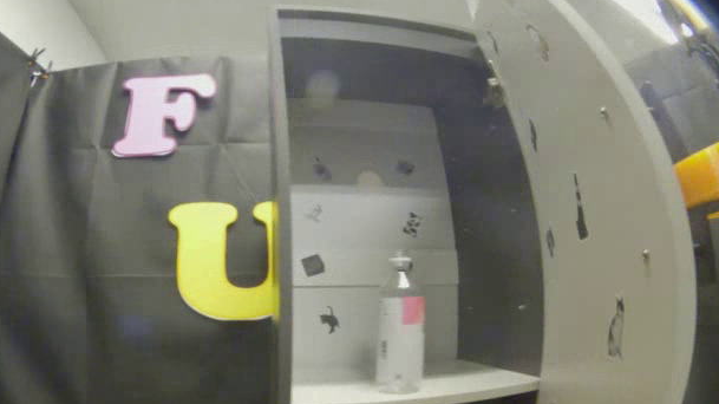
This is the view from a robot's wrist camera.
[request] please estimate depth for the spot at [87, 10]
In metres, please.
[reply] Approximately 1.662m.
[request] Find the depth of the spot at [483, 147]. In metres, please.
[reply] The camera is 0.722m from the spot at [483, 147].
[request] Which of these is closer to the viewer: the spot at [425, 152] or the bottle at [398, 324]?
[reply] Pretty sure it's the bottle at [398, 324].
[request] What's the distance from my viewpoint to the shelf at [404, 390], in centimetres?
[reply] That's 44.4cm.
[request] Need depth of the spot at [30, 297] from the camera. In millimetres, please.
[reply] Roughly 626mm.
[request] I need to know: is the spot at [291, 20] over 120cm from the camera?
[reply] No.
